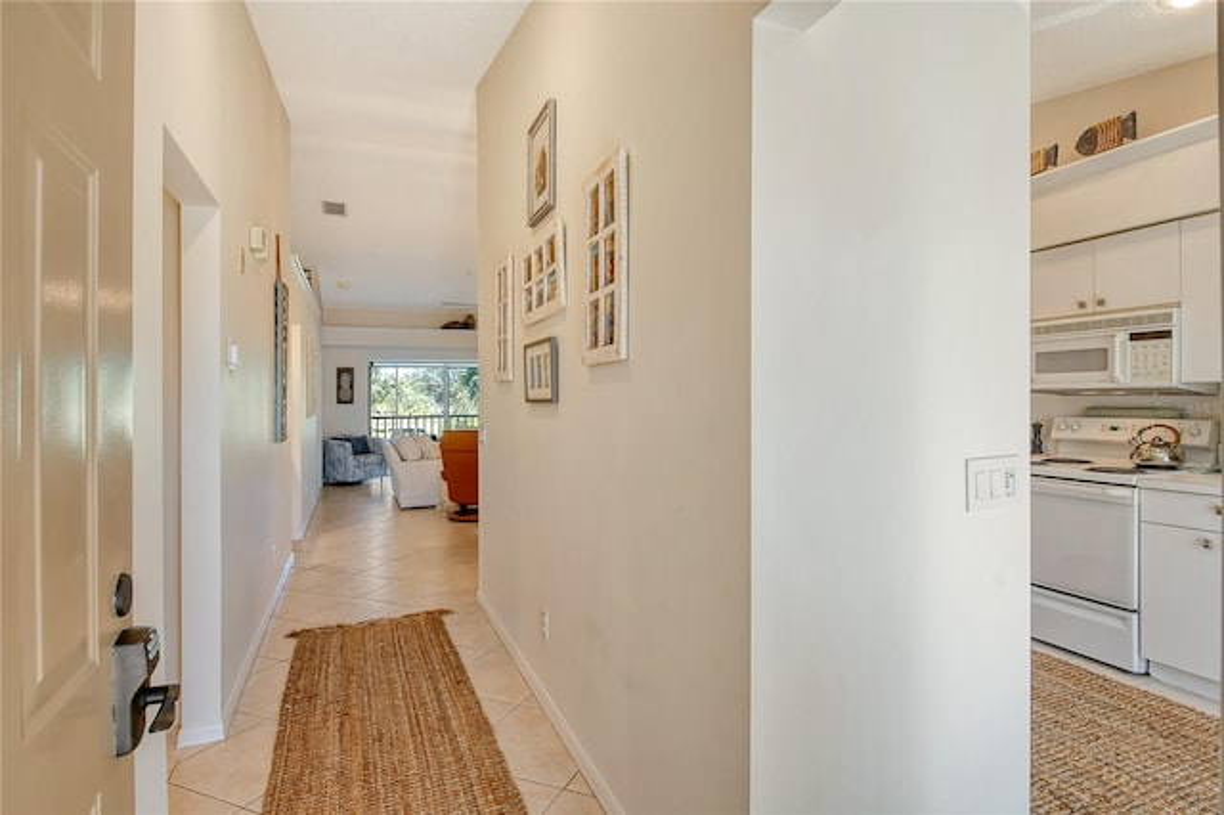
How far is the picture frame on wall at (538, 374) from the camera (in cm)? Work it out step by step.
Opposite edges: (541, 338), (541, 403)
Actual span: about 26.0 cm
Span in pixels = 403 - 338 = 65 px
Focal length: about 640 px
Distance from the camera = focal length * actual span / span in pixels = 640 * 26.0 / 65 = 256.0 cm
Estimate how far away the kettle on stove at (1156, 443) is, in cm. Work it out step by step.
Opposite edges: (1129, 454), (1183, 454)
Actual span: about 26.5 cm
Span in pixels = 1183 - 1129 = 54 px
Distance from the camera = focal length * actual span / span in pixels = 640 * 26.5 / 54 = 314.1 cm
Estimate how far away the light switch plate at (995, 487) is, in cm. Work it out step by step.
Opposite edges: (988, 456), (988, 508)
Actual span: about 13.1 cm
Span in pixels = 508 - 456 = 52 px
Distance from the camera = focal length * actual span / span in pixels = 640 * 13.1 / 52 = 161.2 cm
